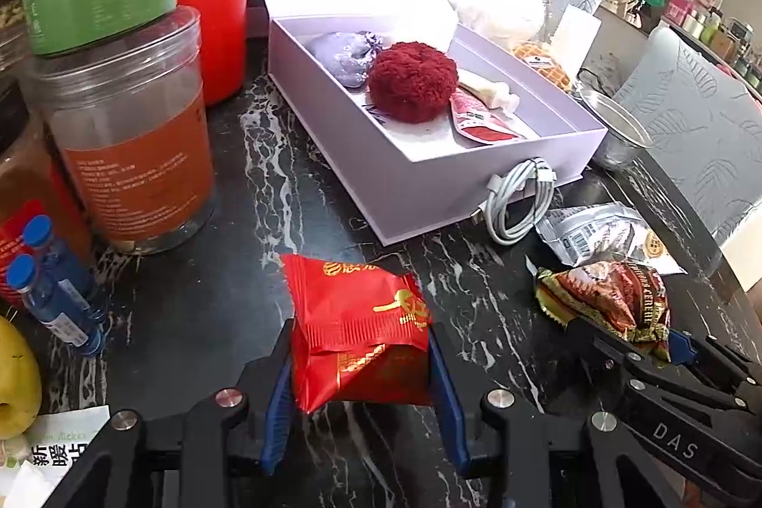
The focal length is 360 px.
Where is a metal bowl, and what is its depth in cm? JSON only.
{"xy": [626, 138], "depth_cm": 26.2}
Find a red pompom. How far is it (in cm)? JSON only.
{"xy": [412, 80], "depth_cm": 24.6}
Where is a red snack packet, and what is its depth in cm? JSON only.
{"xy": [360, 320], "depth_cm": 9.6}
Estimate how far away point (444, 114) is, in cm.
30.2
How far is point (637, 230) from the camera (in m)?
0.19
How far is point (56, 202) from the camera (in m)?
0.12
